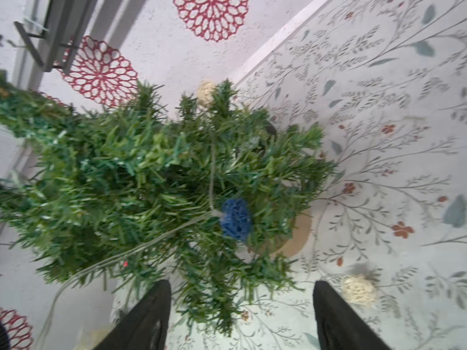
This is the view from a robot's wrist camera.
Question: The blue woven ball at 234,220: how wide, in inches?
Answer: 1.1 in

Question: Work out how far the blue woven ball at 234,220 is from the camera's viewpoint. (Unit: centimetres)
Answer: 17.1 cm

